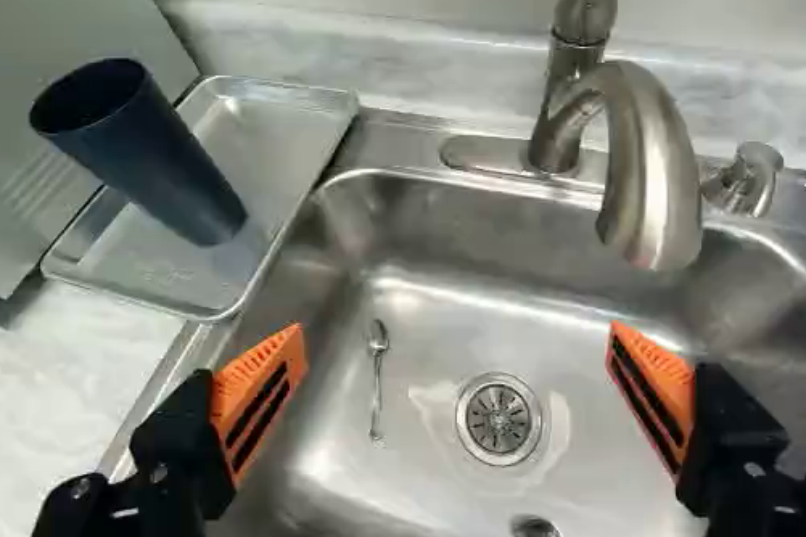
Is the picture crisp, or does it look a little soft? A little soft
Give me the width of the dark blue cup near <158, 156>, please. 8.1 centimetres
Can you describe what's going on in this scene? A gripper with two orange-tipped fingers is held open over a stainless steel sink with a small spoon lying near the drain. A dark blue cup sits on a metal tray to the left, and a brushed metal faucet stands at the back.
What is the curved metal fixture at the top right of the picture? A faucet
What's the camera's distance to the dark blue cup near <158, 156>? 31.3 centimetres
